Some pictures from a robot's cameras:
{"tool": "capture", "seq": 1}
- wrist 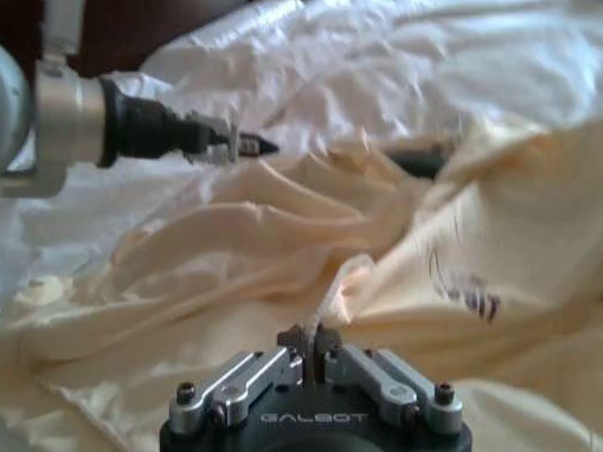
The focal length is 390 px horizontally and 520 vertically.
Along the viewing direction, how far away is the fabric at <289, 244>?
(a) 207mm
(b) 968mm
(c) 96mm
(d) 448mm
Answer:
d
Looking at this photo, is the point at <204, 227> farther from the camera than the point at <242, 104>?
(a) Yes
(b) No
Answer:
b
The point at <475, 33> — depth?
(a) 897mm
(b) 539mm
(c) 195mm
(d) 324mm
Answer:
a
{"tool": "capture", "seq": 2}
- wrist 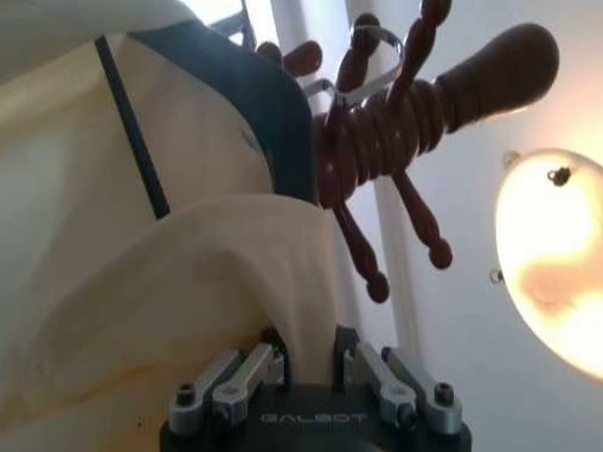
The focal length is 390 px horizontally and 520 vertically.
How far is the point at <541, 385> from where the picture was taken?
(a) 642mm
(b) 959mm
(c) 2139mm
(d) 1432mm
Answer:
c
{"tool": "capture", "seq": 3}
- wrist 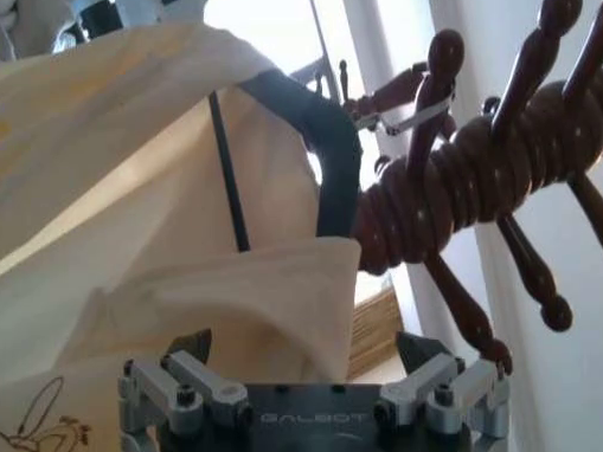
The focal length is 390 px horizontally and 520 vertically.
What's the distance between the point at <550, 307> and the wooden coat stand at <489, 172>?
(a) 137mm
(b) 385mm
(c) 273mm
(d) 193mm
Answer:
a
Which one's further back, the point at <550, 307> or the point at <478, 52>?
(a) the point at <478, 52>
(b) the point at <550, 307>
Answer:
a
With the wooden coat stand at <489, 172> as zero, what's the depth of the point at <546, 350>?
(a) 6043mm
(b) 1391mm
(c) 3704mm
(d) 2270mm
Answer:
d
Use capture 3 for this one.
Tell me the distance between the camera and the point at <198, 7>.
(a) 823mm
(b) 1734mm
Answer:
b
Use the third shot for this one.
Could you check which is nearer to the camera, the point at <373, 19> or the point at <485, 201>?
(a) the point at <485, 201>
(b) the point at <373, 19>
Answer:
a
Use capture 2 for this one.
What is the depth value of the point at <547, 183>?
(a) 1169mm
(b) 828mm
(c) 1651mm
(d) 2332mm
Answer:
a
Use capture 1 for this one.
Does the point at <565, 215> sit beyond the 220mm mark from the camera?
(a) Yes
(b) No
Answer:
a
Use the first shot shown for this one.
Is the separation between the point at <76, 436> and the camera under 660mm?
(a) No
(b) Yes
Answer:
b
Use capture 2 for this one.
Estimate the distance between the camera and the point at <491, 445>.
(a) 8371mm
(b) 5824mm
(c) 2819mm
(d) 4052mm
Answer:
c
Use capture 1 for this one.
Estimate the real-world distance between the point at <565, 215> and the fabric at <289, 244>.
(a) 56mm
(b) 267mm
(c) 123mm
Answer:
b
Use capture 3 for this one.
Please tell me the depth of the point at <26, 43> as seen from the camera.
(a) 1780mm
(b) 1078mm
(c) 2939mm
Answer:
b
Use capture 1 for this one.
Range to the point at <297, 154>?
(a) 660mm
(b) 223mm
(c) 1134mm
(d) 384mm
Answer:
a
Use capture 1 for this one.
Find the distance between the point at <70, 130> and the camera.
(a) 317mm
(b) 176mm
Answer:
a
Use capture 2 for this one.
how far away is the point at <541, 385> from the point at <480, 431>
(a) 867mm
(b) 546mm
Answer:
a
